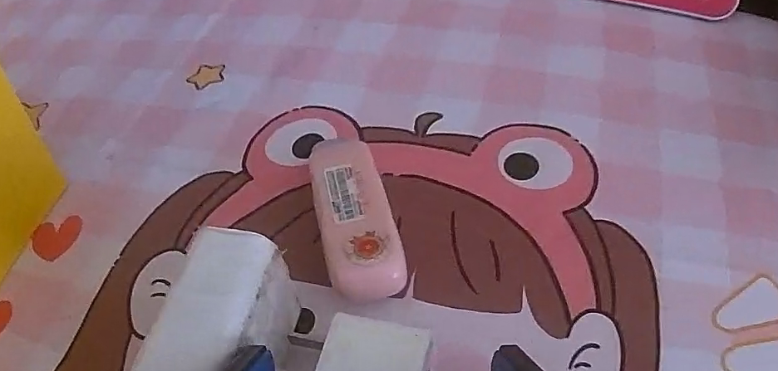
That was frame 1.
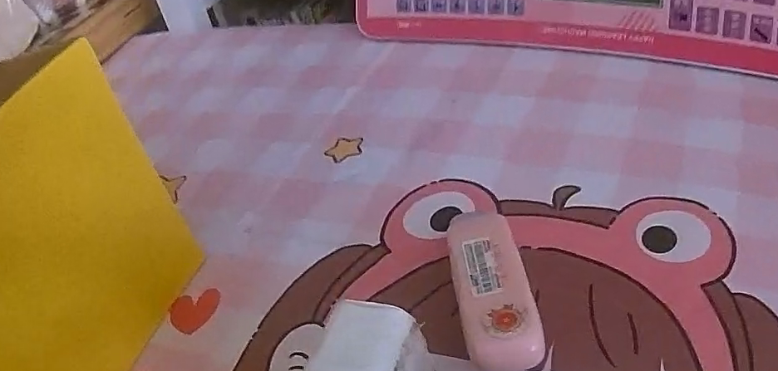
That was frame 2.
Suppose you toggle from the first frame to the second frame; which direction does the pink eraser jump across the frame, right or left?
right
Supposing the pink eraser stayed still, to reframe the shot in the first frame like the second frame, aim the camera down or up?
up
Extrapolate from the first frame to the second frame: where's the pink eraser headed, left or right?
right
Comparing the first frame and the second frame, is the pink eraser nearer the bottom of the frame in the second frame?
yes
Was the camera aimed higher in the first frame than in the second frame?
no
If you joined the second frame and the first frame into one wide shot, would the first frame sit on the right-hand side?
yes
